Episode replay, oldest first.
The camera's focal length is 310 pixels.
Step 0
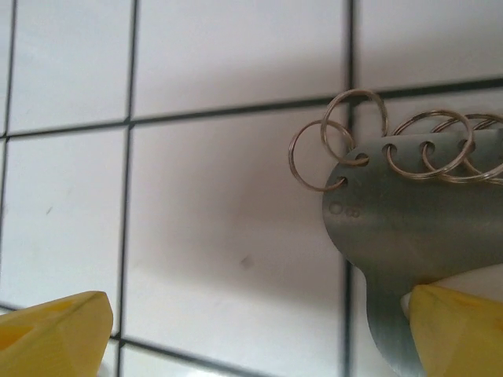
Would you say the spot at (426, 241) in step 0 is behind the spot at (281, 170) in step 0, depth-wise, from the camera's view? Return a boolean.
False

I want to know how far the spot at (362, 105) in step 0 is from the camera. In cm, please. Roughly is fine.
Around 10 cm.

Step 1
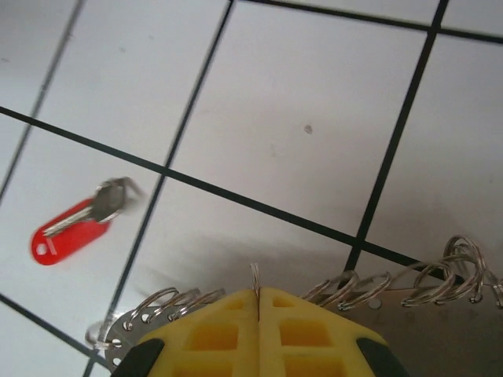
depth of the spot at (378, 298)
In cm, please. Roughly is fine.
Around 12 cm.

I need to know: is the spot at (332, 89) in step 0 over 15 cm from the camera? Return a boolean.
False

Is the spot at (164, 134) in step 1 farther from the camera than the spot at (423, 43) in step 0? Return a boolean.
True

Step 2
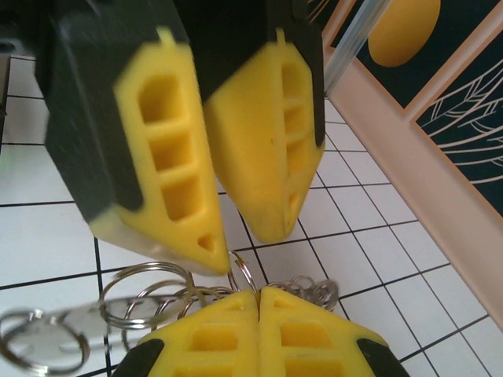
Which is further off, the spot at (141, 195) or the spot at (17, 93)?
The spot at (17, 93).

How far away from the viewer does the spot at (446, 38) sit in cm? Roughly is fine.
Around 62 cm.

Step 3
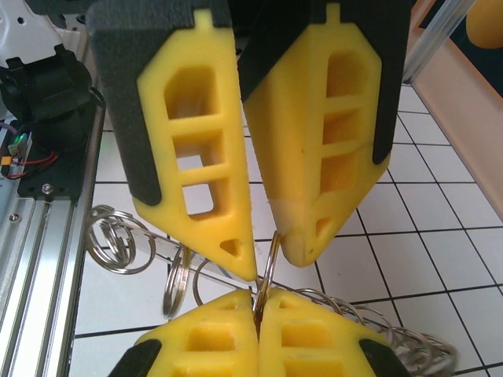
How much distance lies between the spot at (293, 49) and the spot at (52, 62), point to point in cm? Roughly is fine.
Around 37 cm.

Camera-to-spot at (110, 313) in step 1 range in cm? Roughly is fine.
Around 16 cm.

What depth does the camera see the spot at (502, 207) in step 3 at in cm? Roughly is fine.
Around 60 cm.

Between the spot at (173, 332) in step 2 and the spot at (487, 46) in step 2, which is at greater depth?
The spot at (487, 46) in step 2.

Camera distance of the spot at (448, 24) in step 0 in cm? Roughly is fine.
Around 9 cm.

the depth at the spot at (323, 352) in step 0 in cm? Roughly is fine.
Around 10 cm.

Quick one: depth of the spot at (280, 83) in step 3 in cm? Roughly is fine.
Around 8 cm.

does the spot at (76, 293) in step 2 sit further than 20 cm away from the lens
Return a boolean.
True

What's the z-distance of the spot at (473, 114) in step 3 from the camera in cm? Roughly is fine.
Around 67 cm.

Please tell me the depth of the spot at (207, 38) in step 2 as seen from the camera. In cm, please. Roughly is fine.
Around 10 cm.

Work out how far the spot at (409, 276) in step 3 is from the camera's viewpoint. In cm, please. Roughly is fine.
Around 46 cm.

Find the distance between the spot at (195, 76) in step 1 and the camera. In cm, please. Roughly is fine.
Around 16 cm.

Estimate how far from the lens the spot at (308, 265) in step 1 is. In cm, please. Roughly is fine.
Around 14 cm.

